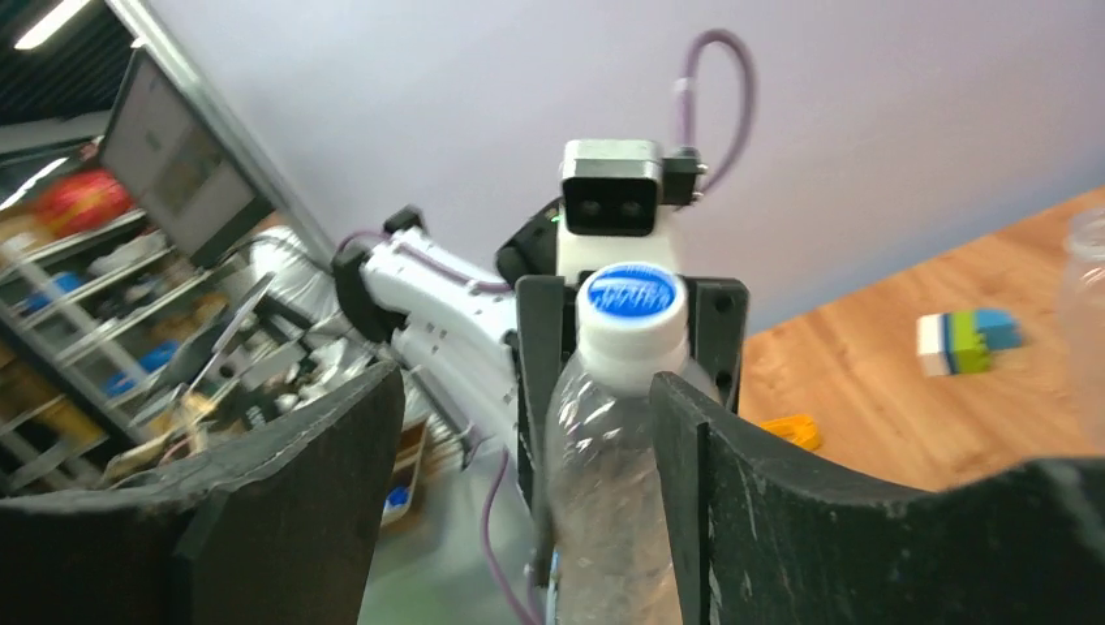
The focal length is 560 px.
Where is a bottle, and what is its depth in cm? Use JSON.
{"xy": [615, 591], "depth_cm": 18.5}
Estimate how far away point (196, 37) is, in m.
0.70
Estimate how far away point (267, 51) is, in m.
0.71
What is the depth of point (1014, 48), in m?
0.65
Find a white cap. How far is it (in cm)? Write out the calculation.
Pixel: (631, 300)
Edges: (630, 263), (634, 393)
Span in the image = sqrt((634 - 630)**2 + (393 - 263)**2) = 130 px
Physical span ~ 3.7 cm
Depth = focal length * physical span / span in the image = 560 * 3.7 / 130 = 15.9 cm
